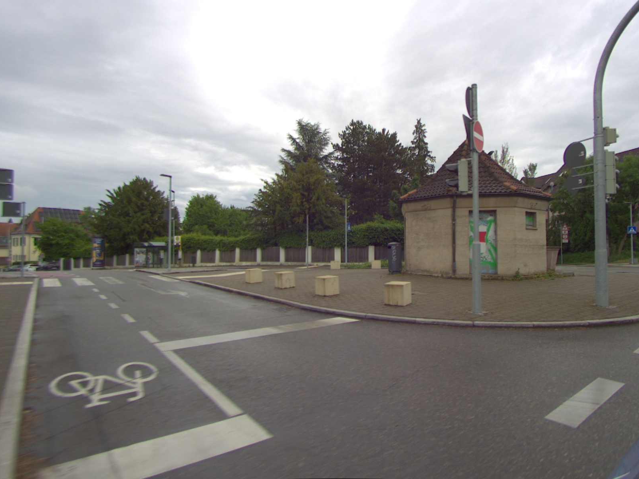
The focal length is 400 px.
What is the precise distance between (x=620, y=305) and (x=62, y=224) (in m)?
74.7

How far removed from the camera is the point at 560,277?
12321mm

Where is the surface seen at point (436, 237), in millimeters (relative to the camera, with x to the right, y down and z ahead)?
(3882, -68, 12963)

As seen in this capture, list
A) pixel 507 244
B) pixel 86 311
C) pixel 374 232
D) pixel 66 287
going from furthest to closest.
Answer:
1. pixel 374 232
2. pixel 66 287
3. pixel 507 244
4. pixel 86 311

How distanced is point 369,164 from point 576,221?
83.0 feet

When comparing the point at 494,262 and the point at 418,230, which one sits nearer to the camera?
the point at 494,262

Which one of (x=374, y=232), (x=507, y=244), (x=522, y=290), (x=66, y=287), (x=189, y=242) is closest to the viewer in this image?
(x=522, y=290)

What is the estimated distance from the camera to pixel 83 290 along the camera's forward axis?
12373 millimetres

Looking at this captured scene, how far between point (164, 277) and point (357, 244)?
17801 mm

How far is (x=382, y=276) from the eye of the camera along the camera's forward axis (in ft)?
42.6

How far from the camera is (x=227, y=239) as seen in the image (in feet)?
131

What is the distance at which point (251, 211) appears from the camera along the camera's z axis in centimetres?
3711

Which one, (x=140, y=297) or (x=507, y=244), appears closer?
(x=140, y=297)

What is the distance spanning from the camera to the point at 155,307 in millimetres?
9045

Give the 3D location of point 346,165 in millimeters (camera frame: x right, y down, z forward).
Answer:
(3695, -9525, 52790)

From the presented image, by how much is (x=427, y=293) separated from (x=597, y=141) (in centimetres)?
485

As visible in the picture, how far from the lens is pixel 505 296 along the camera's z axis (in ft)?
29.0

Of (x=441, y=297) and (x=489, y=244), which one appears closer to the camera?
(x=441, y=297)

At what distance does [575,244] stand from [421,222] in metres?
40.3

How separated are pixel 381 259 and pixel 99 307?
1442 centimetres

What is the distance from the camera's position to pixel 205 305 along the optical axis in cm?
945

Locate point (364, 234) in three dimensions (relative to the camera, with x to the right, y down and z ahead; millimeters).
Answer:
(3720, -432, 32371)

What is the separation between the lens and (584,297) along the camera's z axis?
8.79 m
